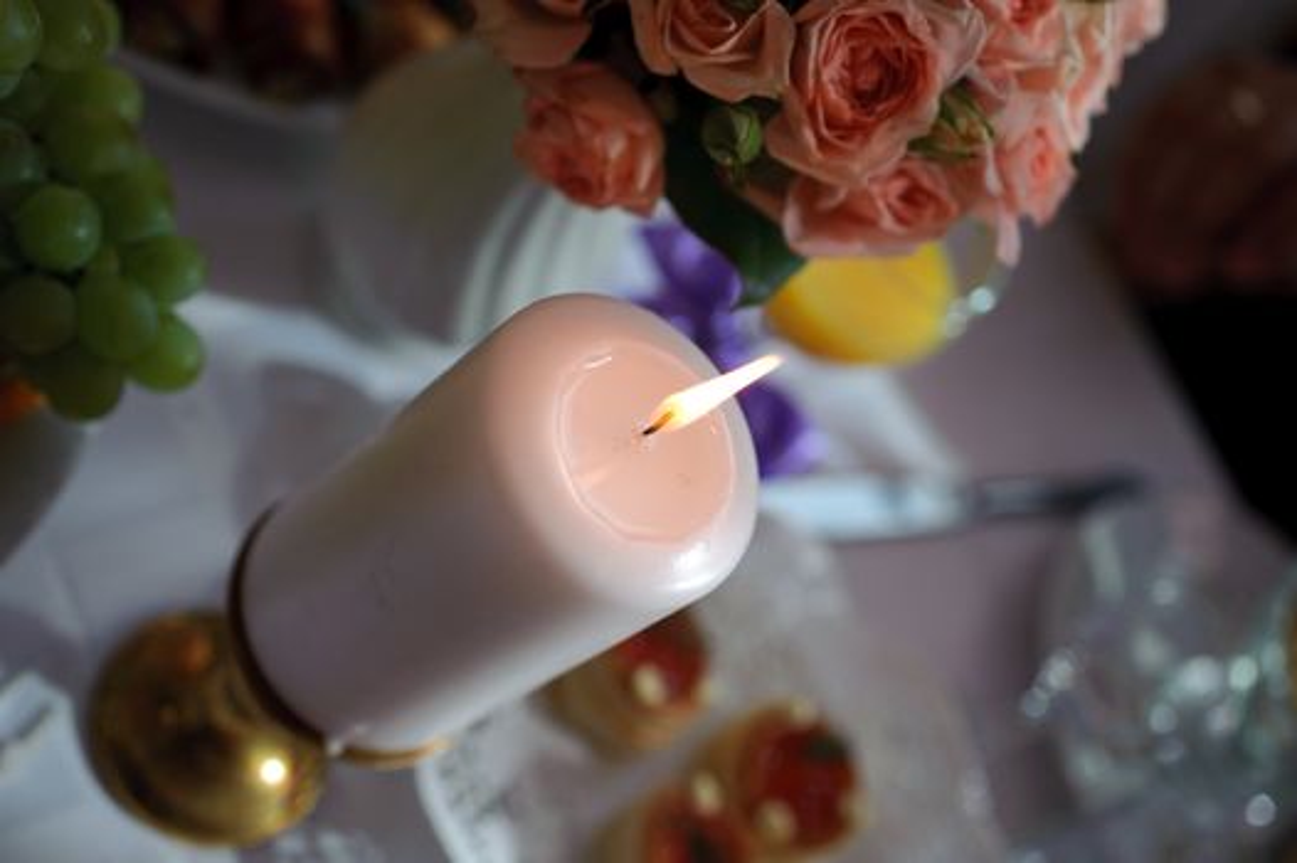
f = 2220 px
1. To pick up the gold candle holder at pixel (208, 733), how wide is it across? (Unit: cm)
9 centimeters
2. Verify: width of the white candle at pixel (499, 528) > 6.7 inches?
no
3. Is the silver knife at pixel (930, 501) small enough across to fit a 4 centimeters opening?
yes
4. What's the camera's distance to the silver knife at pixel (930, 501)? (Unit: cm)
89 centimeters
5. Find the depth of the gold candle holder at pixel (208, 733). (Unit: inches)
24 inches
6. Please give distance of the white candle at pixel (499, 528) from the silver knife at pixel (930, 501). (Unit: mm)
406 millimeters
